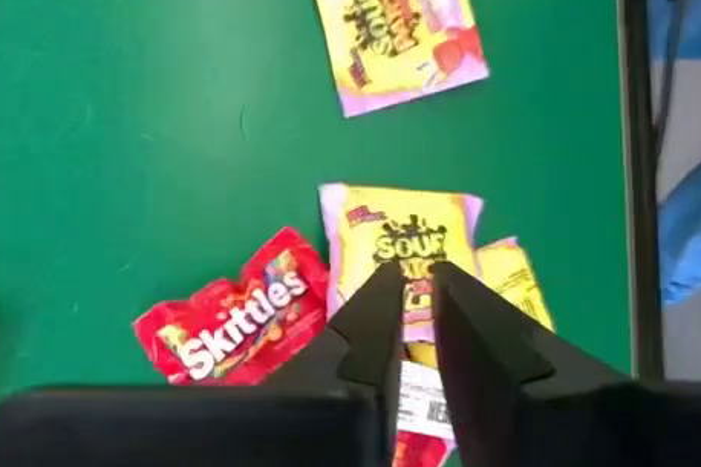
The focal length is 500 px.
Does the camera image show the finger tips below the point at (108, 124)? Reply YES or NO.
YES
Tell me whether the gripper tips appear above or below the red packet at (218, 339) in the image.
above
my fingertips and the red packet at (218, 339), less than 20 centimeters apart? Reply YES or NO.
YES
